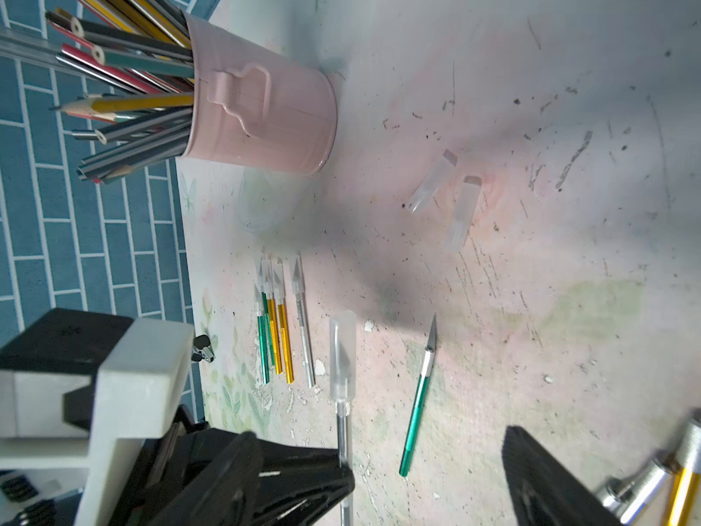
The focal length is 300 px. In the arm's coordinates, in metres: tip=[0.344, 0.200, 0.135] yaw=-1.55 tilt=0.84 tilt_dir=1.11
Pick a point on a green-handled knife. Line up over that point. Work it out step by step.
Green-handled knife: at (433, 333)
Where the gripper would land: (517, 345)
Offset right in the picture ≈ -0.058 m
Offset up in the picture ≈ -0.006 m, ignoring height (the point only appears above the landing spot because of the viewpoint)
Picture right, in the arm's axes = (cos(yaw), sin(yaw)) = (cos(-1.55), sin(-1.55)) = (0.021, -1.000)
Picture up, in the arm's axes = (-sin(yaw), cos(yaw)) = (1.000, 0.021)
Move = offset right * picture right + offset up * picture up = -0.058 * (0.021, -1.000) + (-0.006) * (1.000, 0.021) = (-0.007, 0.058) m
New position = tip + move = (0.344, 0.200) + (-0.007, 0.058) = (0.337, 0.258) m
Distance to move = sqrt((-0.007)^2 + 0.058^2) = 0.058 m
Lined up before moving (within 0.02 m)? 0.058 >= 0.02, so no
